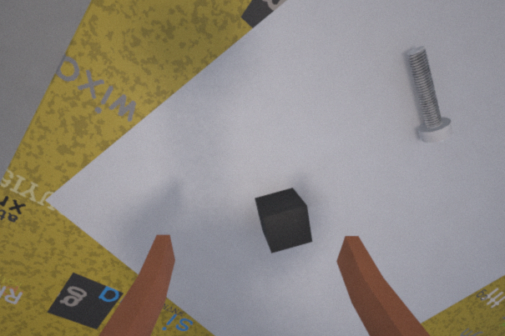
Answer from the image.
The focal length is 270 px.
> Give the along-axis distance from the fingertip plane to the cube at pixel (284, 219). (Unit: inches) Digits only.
2.4
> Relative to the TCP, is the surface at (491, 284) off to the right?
Yes
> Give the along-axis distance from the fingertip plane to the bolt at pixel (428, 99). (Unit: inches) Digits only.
4.5
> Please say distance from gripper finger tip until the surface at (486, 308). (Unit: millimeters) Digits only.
407
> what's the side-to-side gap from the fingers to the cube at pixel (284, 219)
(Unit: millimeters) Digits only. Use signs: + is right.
27
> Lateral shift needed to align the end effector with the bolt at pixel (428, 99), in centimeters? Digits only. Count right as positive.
14.1
